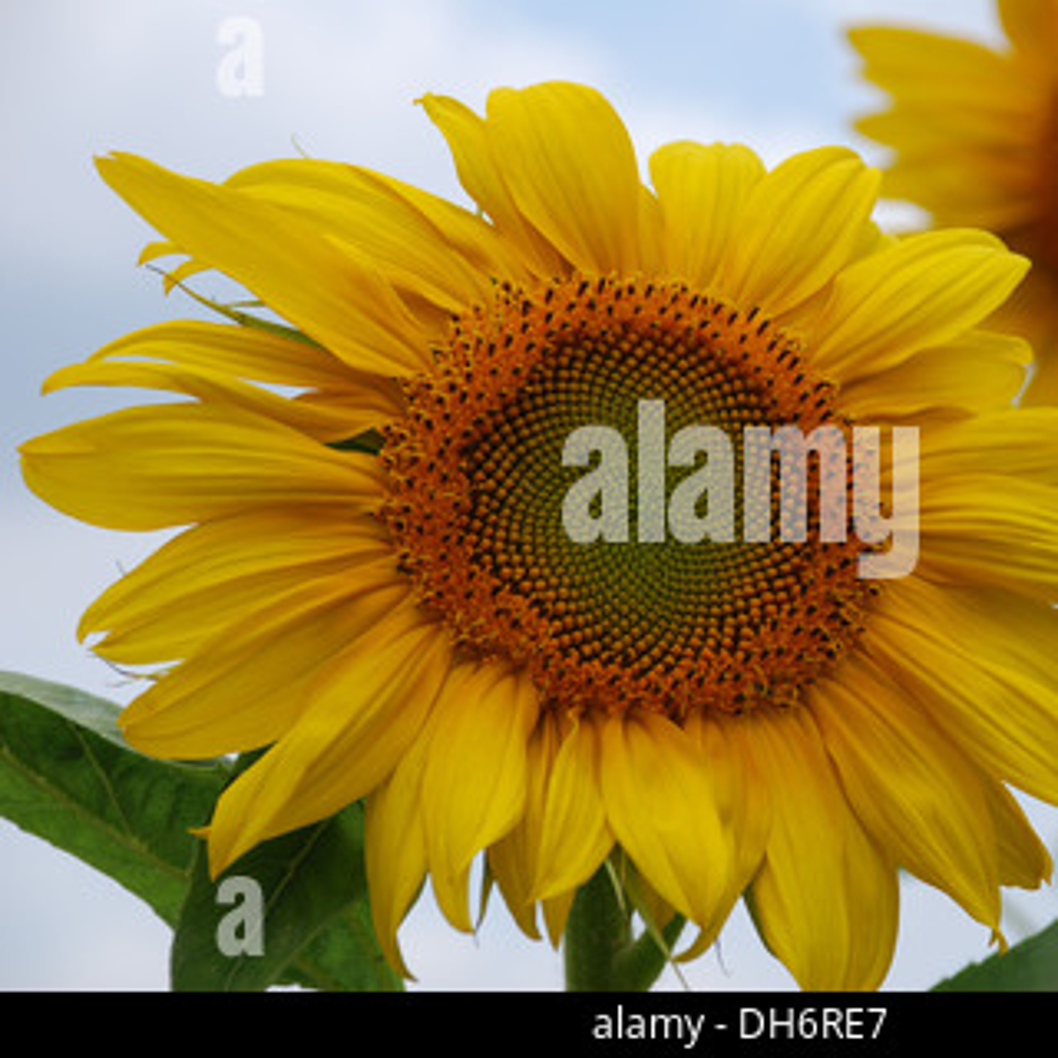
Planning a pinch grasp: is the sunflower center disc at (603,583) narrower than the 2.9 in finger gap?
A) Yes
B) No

B)

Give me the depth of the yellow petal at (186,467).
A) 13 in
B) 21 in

B)

